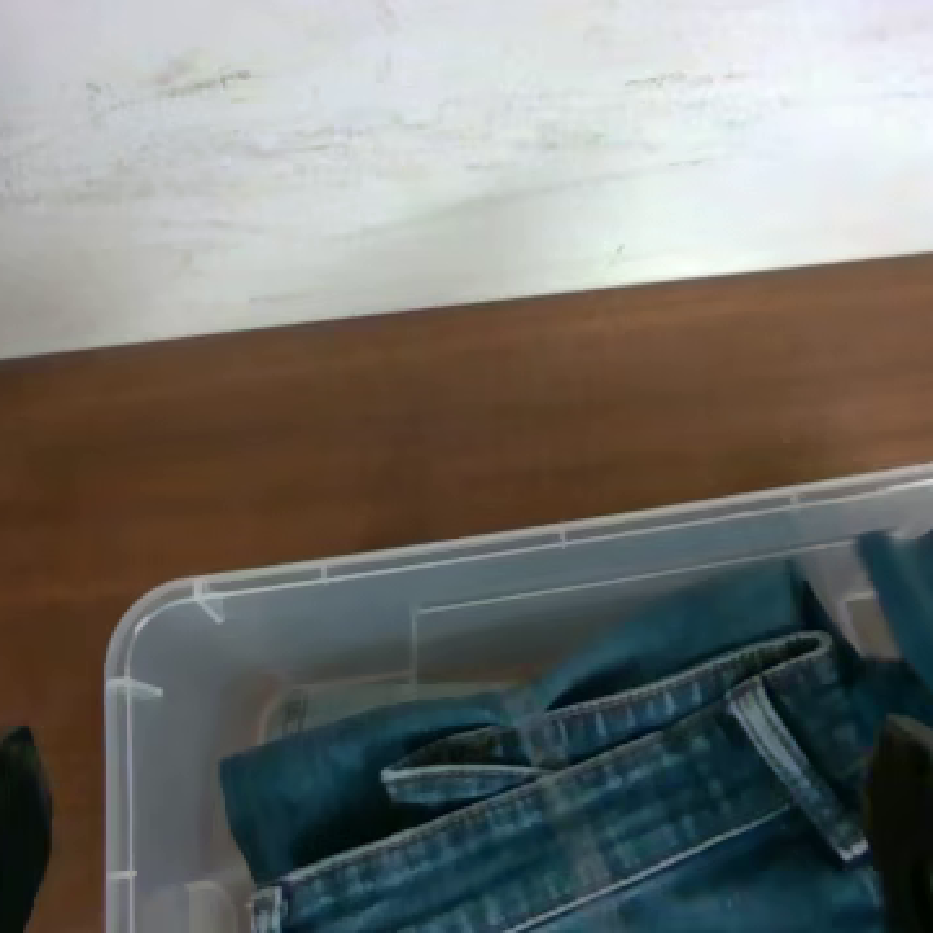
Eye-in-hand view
Laterally, the container seen at 410,618 lies away from the gripper tips by 0.018 m to the left.
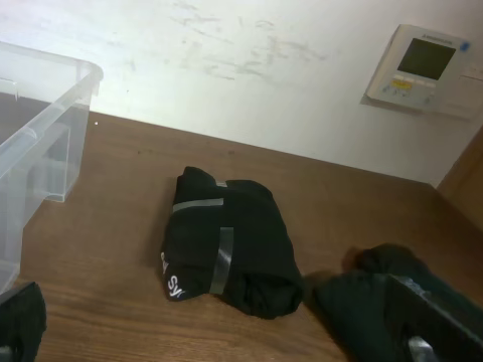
Laterally, the black garment seen at 264,287 lies away from the gripper tips by 0.056 m to the right.
